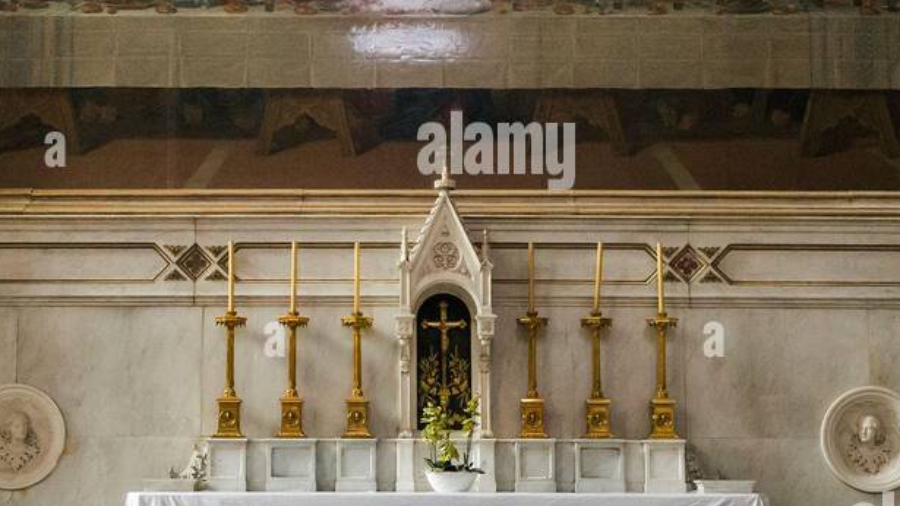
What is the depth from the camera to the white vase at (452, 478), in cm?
1135.9
